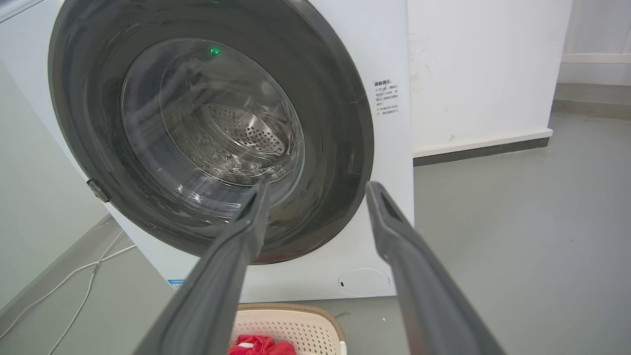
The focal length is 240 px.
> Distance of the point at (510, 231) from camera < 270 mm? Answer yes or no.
no
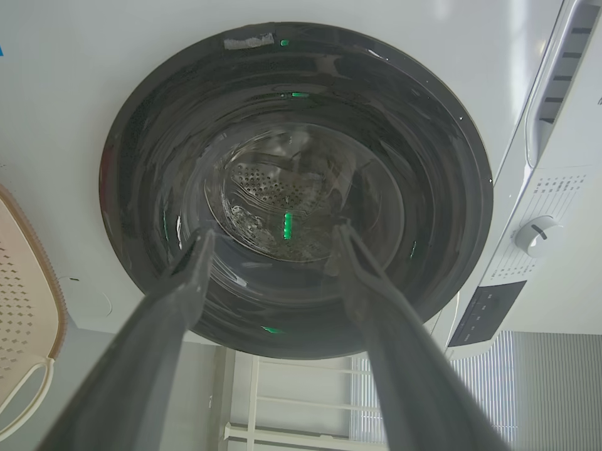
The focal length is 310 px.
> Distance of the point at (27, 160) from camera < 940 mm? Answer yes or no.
yes
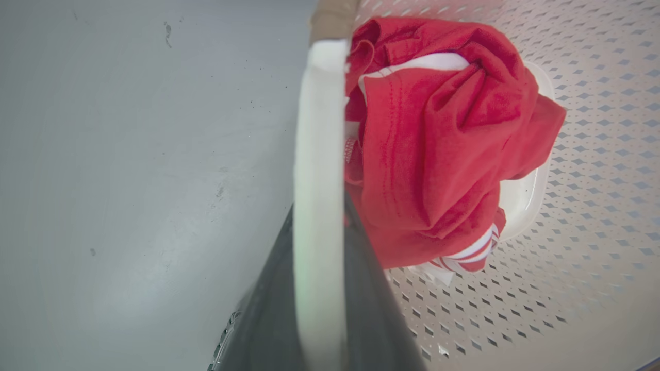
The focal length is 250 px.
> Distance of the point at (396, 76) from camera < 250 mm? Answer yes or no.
yes
